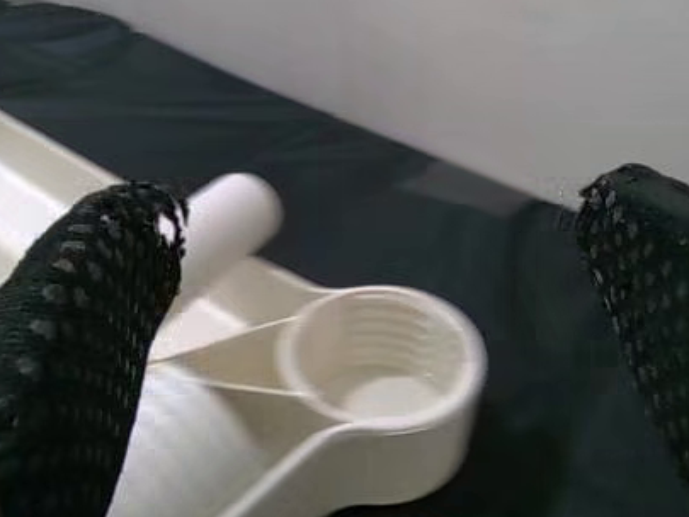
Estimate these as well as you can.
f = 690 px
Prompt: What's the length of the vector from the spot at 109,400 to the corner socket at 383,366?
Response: 15.4 cm.

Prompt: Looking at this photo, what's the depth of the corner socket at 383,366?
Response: 22.2 cm.

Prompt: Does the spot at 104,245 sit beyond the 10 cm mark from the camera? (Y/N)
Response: N.

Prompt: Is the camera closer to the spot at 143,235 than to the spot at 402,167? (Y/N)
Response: Y.

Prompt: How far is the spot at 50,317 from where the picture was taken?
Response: 6.4 cm.

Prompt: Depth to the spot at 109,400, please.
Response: 7.4 cm.

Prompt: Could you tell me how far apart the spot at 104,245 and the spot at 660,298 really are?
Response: 6.4 cm.

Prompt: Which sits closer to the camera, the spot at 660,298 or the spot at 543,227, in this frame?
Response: The spot at 660,298.

